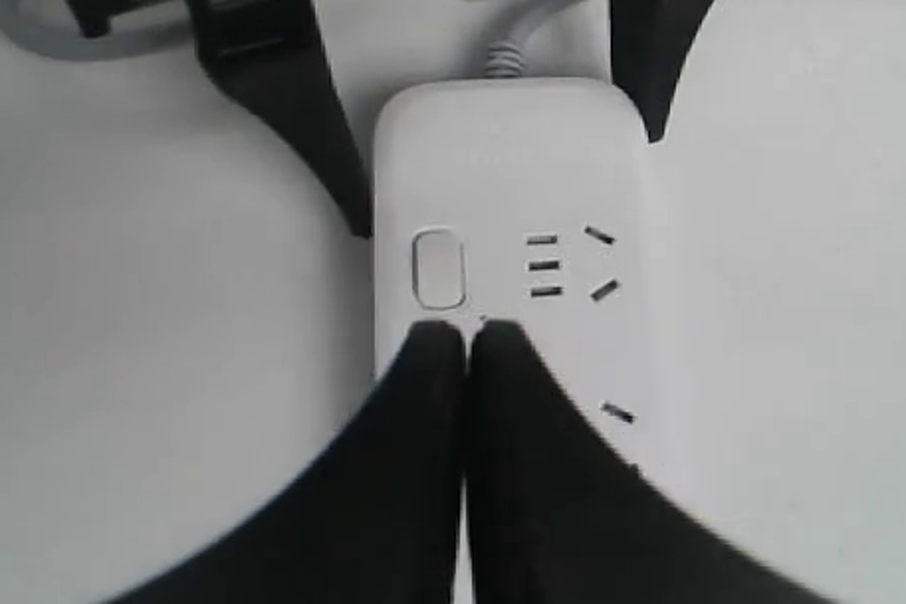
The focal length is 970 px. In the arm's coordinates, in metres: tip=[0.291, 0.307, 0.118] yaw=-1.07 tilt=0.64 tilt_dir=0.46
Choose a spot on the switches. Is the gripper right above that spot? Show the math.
Switches: at (439, 268)
Spot straight below the gripper: (434, 450)
Error right in the image: about 0.000 m
Error up in the image: about 0.041 m
Image right, in the arm's axes = (cos(yaw), sin(yaw)) = (cos(-1.07), sin(-1.07)) = (0.480, -0.877)
Image up, in the arm's axes = (-sin(yaw), cos(yaw)) = (0.877, 0.480)
Move = error right * image right + error up * image up = 0.000 * (0.480, -0.877) + 0.041 * (0.877, 0.480) = (0.036, 0.020) m
Target = tip + move = (0.291, 0.307) + (0.036, 0.020) = (0.327, 0.327) m
Distance to move = sqrt(0.036^2 + 0.020^2) = 0.041 m
Lined up (within 0.02 m)? 0.041 >= 0.02, so no
